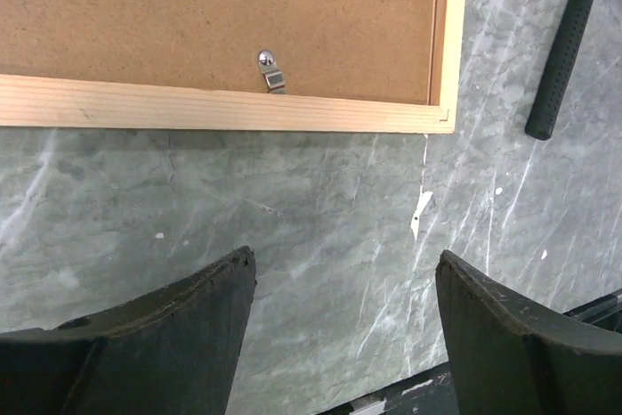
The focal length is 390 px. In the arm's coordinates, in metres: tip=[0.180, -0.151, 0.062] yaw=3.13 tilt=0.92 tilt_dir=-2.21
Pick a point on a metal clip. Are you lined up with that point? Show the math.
Metal clip: pixel (266, 61)
Going straight down, the gripper lands at: (281, 227)
Error right in the image ≈ -0.012 m
Error up in the image ≈ 0.076 m
Image right, in the arm's axes = (cos(yaw), sin(yaw)) = (cos(3.13), sin(3.13)) = (-1.000, 0.012)
Image up, in the arm's axes = (-sin(yaw), cos(yaw)) = (-0.012, -1.000)
Move = error right × image right + error up × image up = -0.012 × (-1.000, 0.012) + 0.076 × (-0.012, -1.000) = (0.011, -0.076) m
Goal = tip + move = (0.180, -0.151) + (0.011, -0.076) = (0.191, -0.227) m
Length of the move = √(0.011² + (-0.076)²) = 0.077 m
Lined up (within 0.02 m)? 0.077 ≥ 0.02, so no
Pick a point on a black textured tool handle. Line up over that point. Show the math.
Black textured tool handle: pixel (560, 64)
Going straight down, the gripper lands at: (281, 227)
Error right in the image ≈ 0.224 m
Error up in the image ≈ 0.102 m
Image right, in the arm's axes = (cos(yaw), sin(yaw)) = (cos(3.13), sin(3.13)) = (-1.000, 0.012)
Image up, in the arm's axes = (-sin(yaw), cos(yaw)) = (-0.012, -1.000)
Move = error right × image right + error up × image up = 0.224 × (-1.000, 0.012) + 0.102 × (-0.012, -1.000) = (-0.225, -0.099) m
Goal = tip + move = (0.180, -0.151) + (-0.225, -0.099) = (-0.045, -0.250) m
Length of the move = √((-0.225)² + (-0.099)²) = 0.246 m
Lined up already (within 0.02 m)? 0.246 ≥ 0.02, so no
